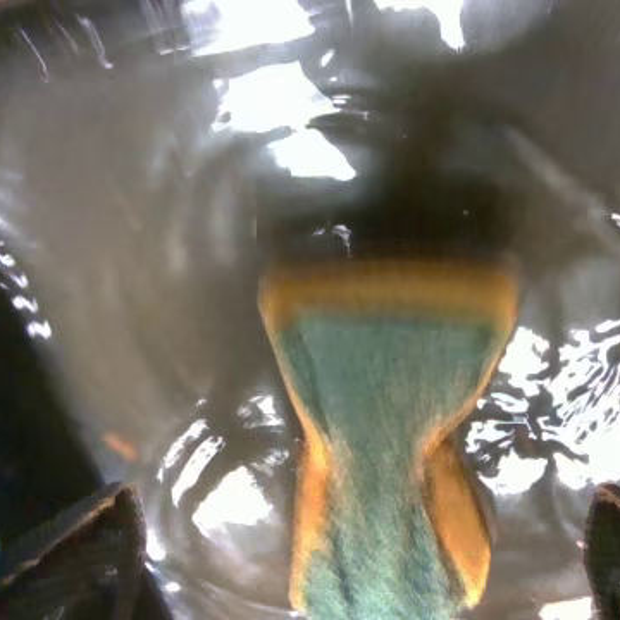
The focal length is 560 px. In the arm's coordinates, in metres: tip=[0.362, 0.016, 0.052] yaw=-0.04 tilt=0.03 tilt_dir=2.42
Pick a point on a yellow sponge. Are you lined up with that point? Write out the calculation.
Yellow sponge: pixel (384, 429)
Where the gripper would land: (365, 407)
Gap right in the image ≈ 0.004 m
Gap up in the image ≈ -0.006 m
Image right, in the arm's axes = (cos(yaw), sin(yaw)) = (cos(-0.04), sin(-0.04)) = (0.999, -0.040)
Image up, in the arm's axes = (-sin(yaw), cos(yaw)) = (0.040, 0.999)
Move = gap right × image right + gap up × image up = 0.004 × (0.999, -0.040) + (-0.006) × (0.040, 0.999) = (0.004, -0.006) m
Goal = tip + move = (0.362, 0.016) + (0.004, -0.006) = (0.366, 0.010) m
Length of the move = √(0.004² + (-0.006)²) = 0.007 m
Lined up (within 0.02 m)? 0.007 < 0.02, so yes
